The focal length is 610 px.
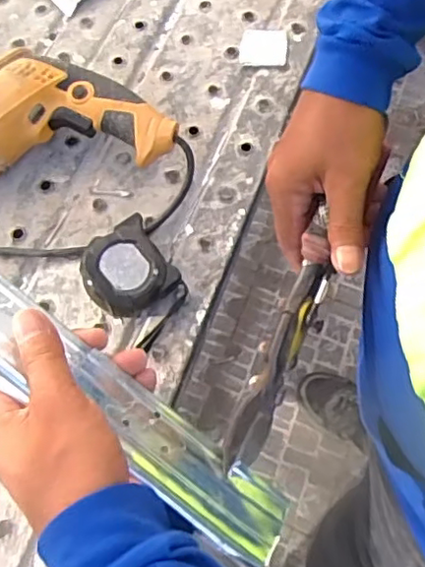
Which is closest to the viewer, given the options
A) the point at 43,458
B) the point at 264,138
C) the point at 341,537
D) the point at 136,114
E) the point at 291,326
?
the point at 43,458

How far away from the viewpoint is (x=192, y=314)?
50.9 centimetres

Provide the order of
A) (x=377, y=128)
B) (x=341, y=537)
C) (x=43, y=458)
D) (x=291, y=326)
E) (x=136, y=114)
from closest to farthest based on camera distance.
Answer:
(x=43, y=458)
(x=377, y=128)
(x=136, y=114)
(x=341, y=537)
(x=291, y=326)

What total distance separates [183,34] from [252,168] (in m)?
0.174

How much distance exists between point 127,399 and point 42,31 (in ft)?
1.429

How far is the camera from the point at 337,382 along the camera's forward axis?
1356 millimetres

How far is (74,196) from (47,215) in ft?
0.091

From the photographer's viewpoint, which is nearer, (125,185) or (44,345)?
(44,345)

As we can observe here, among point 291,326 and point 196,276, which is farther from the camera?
point 291,326

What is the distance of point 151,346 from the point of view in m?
0.499

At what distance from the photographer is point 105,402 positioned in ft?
1.181

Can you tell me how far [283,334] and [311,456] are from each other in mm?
259

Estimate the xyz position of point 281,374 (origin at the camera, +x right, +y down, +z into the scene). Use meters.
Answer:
(0.152, 0.187, 1.380)

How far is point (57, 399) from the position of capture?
31.9cm

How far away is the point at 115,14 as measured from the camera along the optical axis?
612 mm

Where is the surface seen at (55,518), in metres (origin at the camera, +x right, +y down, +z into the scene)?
(-0.069, 0.101, 0.297)

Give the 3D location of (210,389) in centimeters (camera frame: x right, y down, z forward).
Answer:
(-0.4, 21.9, 139.3)

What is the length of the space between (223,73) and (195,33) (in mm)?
61

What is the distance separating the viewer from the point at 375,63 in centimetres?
33.8

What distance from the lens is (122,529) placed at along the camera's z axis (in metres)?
0.298

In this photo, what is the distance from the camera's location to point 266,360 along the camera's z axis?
1399mm

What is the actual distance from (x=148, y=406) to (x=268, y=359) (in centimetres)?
104.7

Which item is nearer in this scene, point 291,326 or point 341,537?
point 341,537
